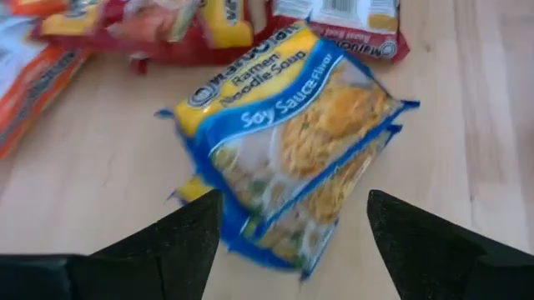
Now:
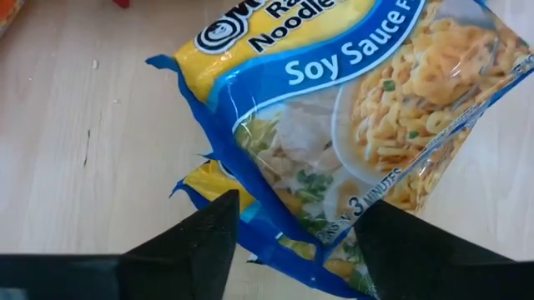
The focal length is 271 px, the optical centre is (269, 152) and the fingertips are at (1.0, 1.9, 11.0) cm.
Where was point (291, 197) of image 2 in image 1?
[242, 196]
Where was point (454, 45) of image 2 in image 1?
[346, 100]
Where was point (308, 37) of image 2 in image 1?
[255, 98]
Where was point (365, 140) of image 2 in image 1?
[289, 159]
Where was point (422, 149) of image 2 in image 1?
[324, 164]
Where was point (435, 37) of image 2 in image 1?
[334, 95]
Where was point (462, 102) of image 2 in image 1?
[350, 134]
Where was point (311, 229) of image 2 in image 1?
[253, 216]
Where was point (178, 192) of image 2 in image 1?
[171, 199]
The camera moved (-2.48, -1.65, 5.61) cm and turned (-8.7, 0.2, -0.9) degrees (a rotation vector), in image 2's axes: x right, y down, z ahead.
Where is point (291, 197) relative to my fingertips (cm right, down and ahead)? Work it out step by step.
In image 1: (242, 196)
Lens distortion: small
Corrected for the turn = (242, 196) rotated by (8.7, -0.2, 0.9) degrees = (241, 154)
Shift in x = 241 - 291 = -50 px
Pixels from centre = 241 - 269 = -28 px
Depth = (focal length * move right - pixels from centre * move ahead) / shift = (271 * (-2.48) - (-28) * 5.61) / (-50) = (-672.08 - (-157.08)) / (-50) = -515 / (-50) = 10.3 cm
Right of the camera = (x - centre x) * depth / focal length = (291 - 269) * 10.3 / 271 = 0.8 cm
Down from the camera = (y - centre y) * depth / focal length = (197 - 152) * 10.3 / 271 = 1.7 cm
From the fingertips = (right, down, depth) - fingertips = (0.8, 1.7, 10.3) - (1.0, 1.9, 11.0) = (-0.2, -0.2, -0.7) cm
Between the fingers? yes
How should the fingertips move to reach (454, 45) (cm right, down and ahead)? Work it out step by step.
In image 1: (346, 100)
Lens distortion: small
Corrected for the turn = (346, 100) rotated by (8.7, -0.2, 0.9) degrees = (349, 57)
Shift in x = 349 - 454 = -105 px
Pixels from centre = 349 - 269 = 80 px
Depth = (focal length * move right - pixels from centre * move ahead) / shift = (271 * (-2.48) - 80 * 5.61) / (-105) = (-672.08 - 448.8) / (-105) = -1120.88 / (-105) = 10.7 cm
Right of the camera = (x - centre x) * depth / focal length = (454 - 269) * 10.7 / 271 = 7.3 cm
Down from the camera = (y - centre y) * depth / focal length = (45 - 152) * 10.7 / 271 = -4.2 cm
From the fingertips = (right, down, depth) - fingertips = (7.3, -4.2, 10.7) - (1.0, 1.9, 11.0) = (6.3, -6.1, -0.3) cm
Between the fingers? no
